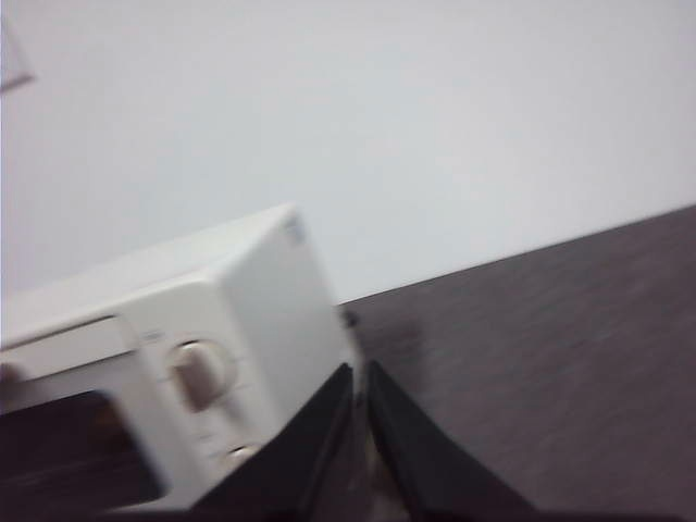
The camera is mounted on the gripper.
Q: how far is pixel (549, 484) from pixel (249, 244) in real life
I need it in mm. Number only.
A: 249
Q: How much depth separates pixel (597, 470) from pixel (288, 177), in mm? Number only.
A: 379
Q: What is the depth value of pixel (399, 22), in mm? Number only.
A: 613
